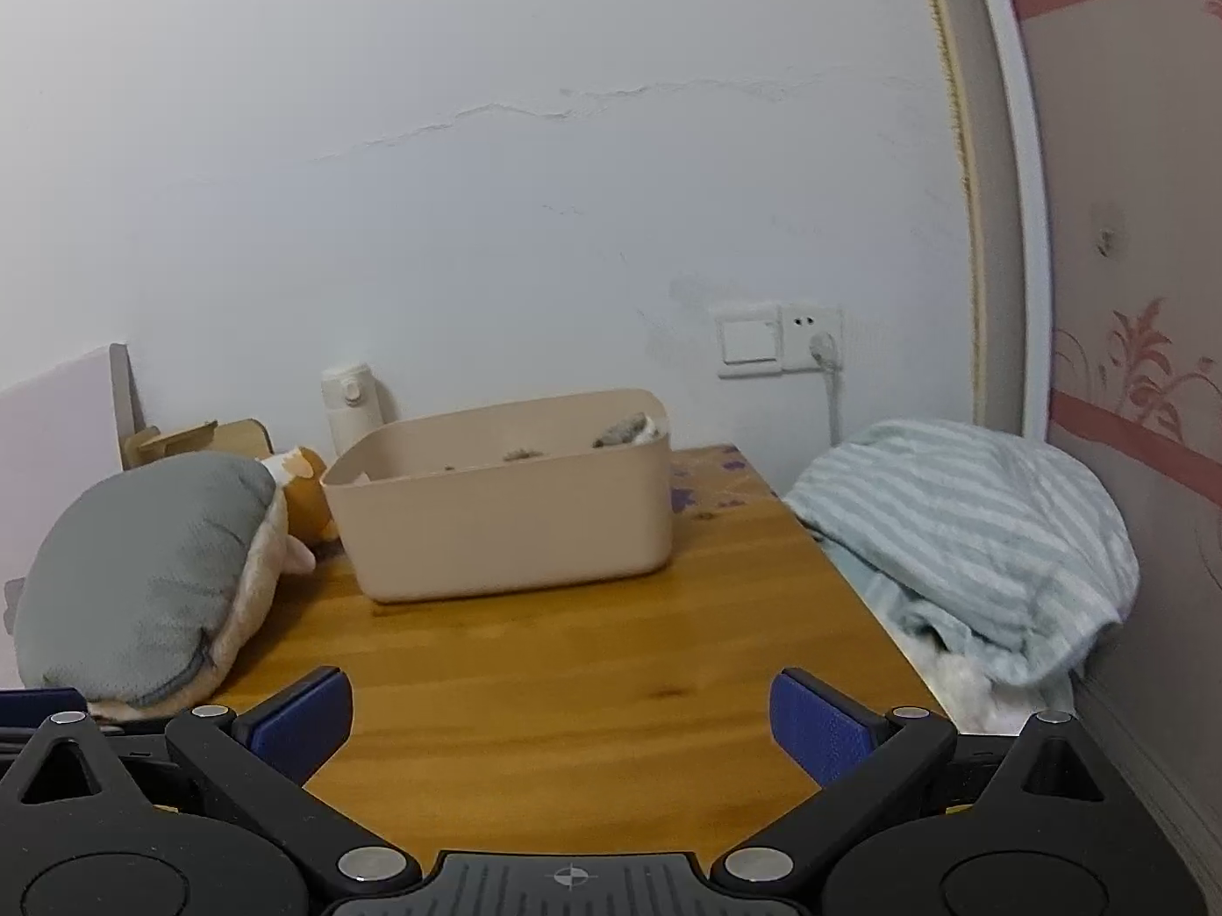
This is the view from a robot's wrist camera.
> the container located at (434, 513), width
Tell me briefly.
The container located at (434, 513): about 27.1 centimeters.
